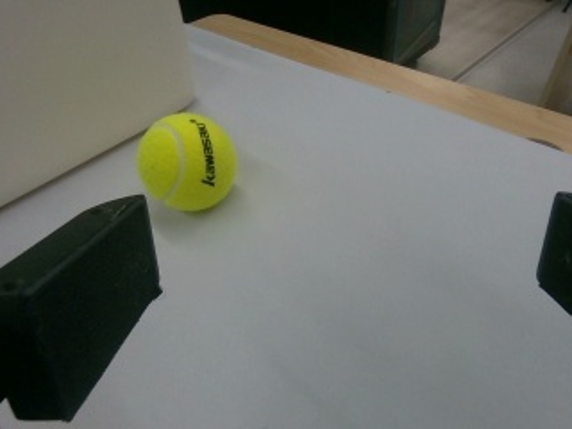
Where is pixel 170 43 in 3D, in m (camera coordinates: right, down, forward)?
(-0.098, -0.147, 0.343)

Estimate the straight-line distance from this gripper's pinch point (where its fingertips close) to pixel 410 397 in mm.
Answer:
119

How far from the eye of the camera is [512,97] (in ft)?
5.561

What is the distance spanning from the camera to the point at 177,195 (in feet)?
0.850

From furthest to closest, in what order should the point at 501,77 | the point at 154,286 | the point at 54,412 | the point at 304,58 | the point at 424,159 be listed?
the point at 501,77
the point at 304,58
the point at 424,159
the point at 154,286
the point at 54,412

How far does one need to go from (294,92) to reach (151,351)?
294 mm

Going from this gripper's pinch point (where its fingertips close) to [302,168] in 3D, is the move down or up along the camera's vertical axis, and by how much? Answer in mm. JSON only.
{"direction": "up", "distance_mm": 44}

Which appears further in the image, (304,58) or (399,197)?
(304,58)

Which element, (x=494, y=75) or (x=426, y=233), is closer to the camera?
(x=426, y=233)

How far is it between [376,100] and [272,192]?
167 millimetres

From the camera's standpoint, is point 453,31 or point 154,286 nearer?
point 154,286

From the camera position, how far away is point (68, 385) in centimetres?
6.5

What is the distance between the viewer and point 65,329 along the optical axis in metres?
0.064

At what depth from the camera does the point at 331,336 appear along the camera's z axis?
0.694 ft

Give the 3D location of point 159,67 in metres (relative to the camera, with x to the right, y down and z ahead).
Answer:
(-0.108, -0.128, 0.345)

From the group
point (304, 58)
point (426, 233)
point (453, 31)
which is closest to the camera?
point (426, 233)

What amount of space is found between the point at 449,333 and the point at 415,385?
3.7 centimetres

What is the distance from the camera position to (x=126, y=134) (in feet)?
1.152

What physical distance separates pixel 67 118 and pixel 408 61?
1.860 metres

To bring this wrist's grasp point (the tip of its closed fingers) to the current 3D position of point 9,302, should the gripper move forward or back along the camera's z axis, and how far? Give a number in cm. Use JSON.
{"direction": "back", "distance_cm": 5.4}

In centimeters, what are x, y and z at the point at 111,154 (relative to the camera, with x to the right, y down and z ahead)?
(-15.0, -5.2, 35.0)

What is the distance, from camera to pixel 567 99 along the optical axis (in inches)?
57.77

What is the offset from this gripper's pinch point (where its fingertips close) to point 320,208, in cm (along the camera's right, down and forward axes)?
(0.8, -1.1, 17.3)

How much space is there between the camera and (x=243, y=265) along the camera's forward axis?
253mm

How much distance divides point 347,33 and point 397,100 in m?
1.243

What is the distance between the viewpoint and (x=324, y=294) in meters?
0.232

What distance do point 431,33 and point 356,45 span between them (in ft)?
2.389
